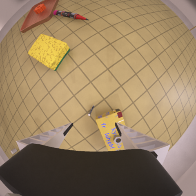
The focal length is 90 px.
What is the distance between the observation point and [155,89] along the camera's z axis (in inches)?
6.71

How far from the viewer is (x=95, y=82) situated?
172 mm

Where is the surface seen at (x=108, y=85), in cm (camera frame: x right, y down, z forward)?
(2.1, -2.6, 17.2)

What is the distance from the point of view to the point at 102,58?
16.9cm

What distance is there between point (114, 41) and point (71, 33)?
107 millimetres

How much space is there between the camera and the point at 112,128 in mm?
153

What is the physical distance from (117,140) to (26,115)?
239 mm

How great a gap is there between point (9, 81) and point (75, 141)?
0.936 ft

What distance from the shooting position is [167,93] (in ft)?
0.559

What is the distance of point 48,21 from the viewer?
163 millimetres

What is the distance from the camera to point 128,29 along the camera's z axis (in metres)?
0.163

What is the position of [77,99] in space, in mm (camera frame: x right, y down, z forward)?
(-41, 2, 174)

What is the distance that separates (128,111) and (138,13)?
30.5 centimetres

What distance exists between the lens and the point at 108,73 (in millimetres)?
170

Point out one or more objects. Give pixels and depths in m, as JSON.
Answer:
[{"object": "box", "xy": [110, 128], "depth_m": 0.153}, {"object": "bolt", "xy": [91, 110], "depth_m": 0.170}, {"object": "marker", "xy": [69, 15], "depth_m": 0.148}, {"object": "sponge", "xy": [49, 51], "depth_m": 0.139}, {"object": "nut", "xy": [117, 141], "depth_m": 0.150}]
